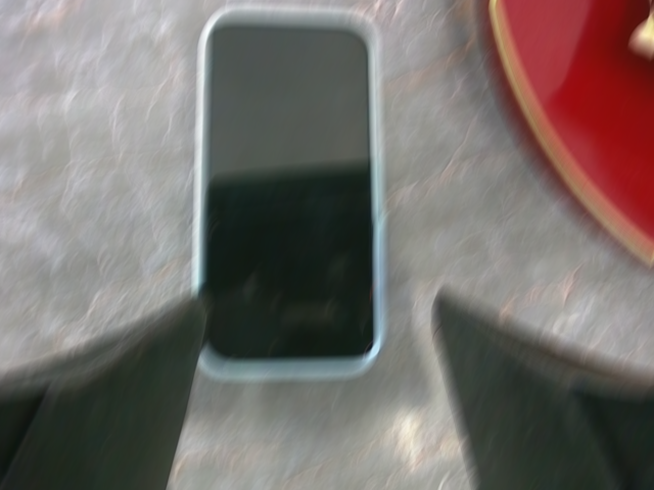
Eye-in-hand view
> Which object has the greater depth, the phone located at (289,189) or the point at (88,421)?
the phone located at (289,189)
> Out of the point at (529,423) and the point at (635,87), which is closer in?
the point at (529,423)
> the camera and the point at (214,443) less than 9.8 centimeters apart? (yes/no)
no
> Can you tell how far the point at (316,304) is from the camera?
16.2 centimeters
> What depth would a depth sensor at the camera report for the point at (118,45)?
17.7 centimeters
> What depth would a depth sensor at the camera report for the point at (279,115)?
16.7 centimeters
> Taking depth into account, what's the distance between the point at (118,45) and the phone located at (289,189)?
10.3 centimeters
